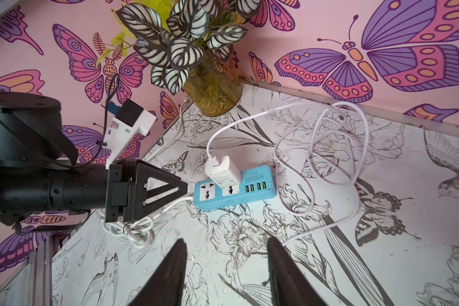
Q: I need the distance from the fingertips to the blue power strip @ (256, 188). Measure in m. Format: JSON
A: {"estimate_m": 0.214}
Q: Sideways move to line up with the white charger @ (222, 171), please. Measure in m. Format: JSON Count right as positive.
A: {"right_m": -0.007}
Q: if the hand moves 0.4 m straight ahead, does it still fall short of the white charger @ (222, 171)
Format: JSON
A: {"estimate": false}
